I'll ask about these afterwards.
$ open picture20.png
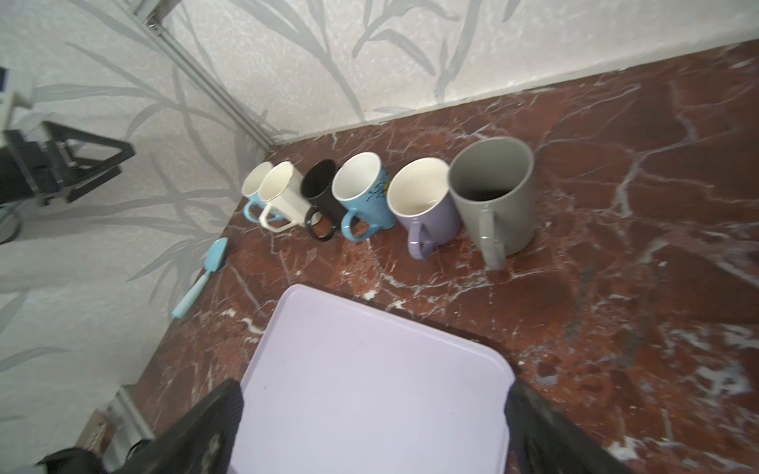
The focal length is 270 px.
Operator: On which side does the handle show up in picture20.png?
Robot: left
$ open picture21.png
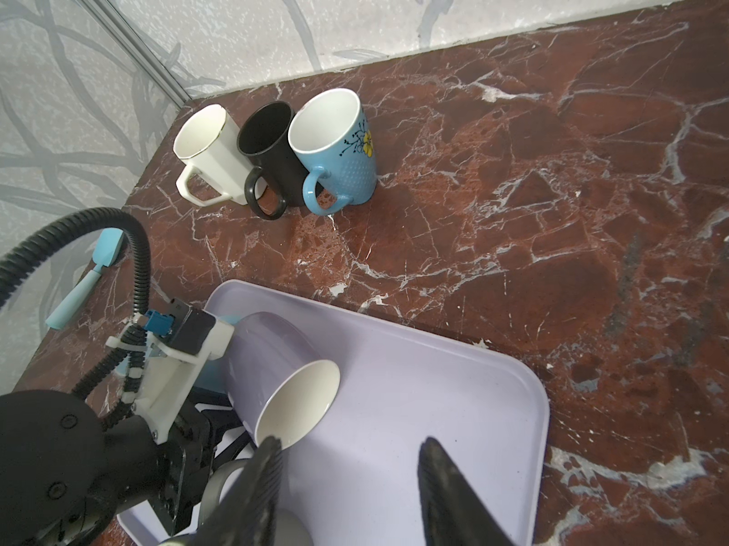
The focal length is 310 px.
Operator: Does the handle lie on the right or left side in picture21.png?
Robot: left
